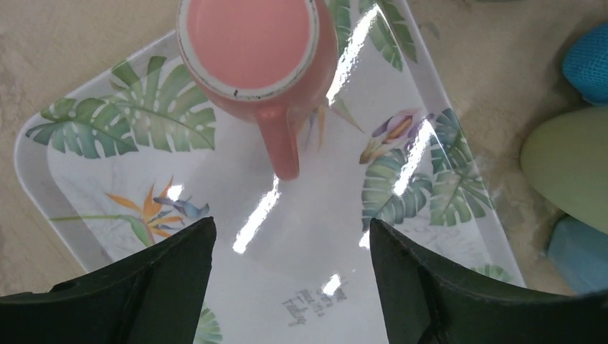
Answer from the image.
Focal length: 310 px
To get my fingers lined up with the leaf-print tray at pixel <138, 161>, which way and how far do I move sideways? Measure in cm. The arm's lateral step to align the jaws with the leaf-print tray at pixel <138, 161> is 12.5 cm to the left.
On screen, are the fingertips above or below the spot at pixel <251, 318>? In the photo, the fingertips are above the spot at pixel <251, 318>.
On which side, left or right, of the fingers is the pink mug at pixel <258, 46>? Horizontally, the pink mug at pixel <258, 46> is offset from the gripper to the left.
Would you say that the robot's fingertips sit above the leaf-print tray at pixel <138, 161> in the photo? No.
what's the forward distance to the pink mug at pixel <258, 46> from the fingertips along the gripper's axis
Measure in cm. In the gripper's forward direction, the gap from the tips to the pink mug at pixel <258, 46> measures 3.8 cm.
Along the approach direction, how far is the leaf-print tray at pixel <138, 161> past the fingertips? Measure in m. Ignoring sideways offset, the leaf-print tray at pixel <138, 161> is ahead of the fingertips along the gripper's pointing direction by 0.086 m.
